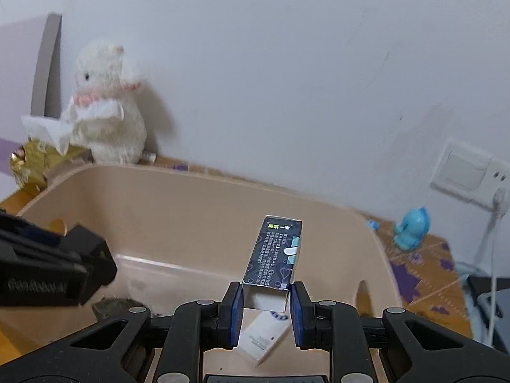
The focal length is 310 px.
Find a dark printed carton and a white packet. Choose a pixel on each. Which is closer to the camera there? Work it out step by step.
Dark printed carton: pixel (276, 252), depth ≈ 15.5 cm
White packet: pixel (263, 341), depth ≈ 27.8 cm
Comparison: 15.5 < 27.8
Answer: dark printed carton
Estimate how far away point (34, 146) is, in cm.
40.3
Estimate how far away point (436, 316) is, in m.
0.351
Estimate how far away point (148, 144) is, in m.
0.581
